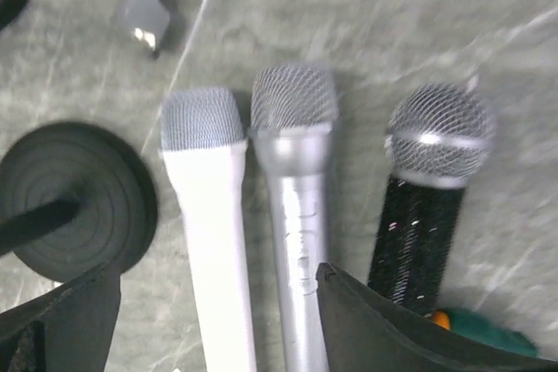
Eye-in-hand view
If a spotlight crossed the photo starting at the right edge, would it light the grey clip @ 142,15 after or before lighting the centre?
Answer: after
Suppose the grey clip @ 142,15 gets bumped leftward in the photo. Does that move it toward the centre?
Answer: no
